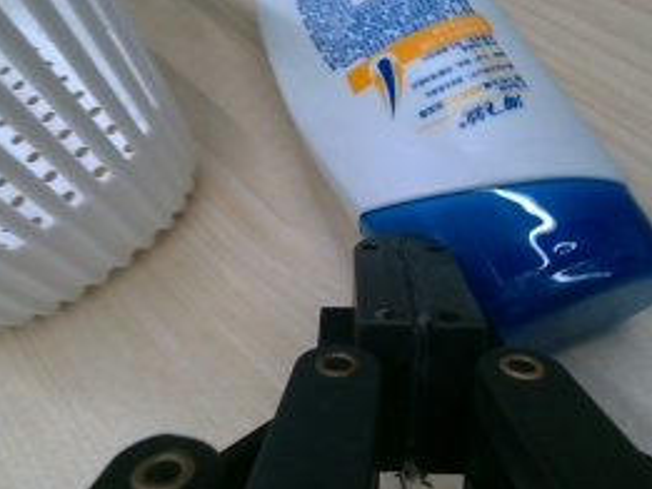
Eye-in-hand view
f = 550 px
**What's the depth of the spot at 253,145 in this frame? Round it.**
0.16 meters.

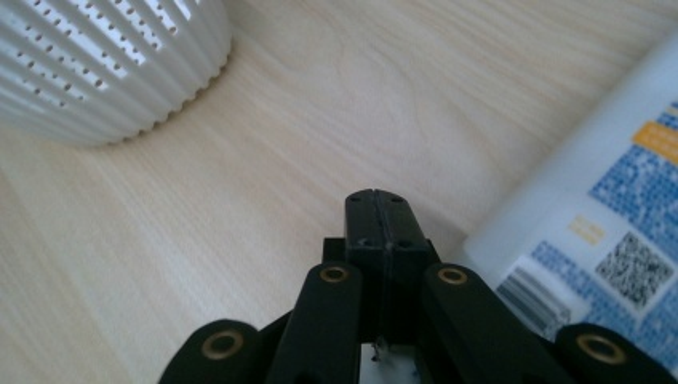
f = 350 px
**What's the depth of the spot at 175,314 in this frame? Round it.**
0.13 meters.

